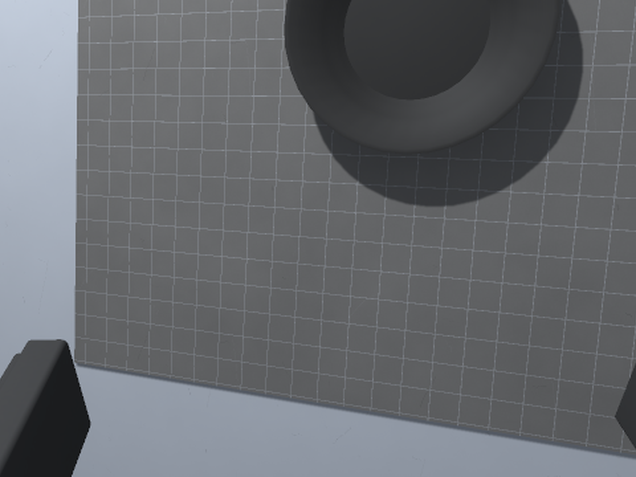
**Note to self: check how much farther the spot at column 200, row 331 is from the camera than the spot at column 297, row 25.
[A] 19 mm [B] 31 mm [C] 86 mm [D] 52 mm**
[D] 52 mm

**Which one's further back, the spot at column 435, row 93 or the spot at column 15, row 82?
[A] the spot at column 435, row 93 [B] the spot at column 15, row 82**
[B] the spot at column 15, row 82

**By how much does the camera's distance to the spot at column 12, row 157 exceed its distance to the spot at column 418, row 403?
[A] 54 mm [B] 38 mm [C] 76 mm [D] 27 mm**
[A] 54 mm

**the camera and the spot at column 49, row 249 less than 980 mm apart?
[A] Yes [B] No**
[A] Yes

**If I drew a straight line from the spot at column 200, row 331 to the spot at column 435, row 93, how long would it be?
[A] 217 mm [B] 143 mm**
[A] 217 mm

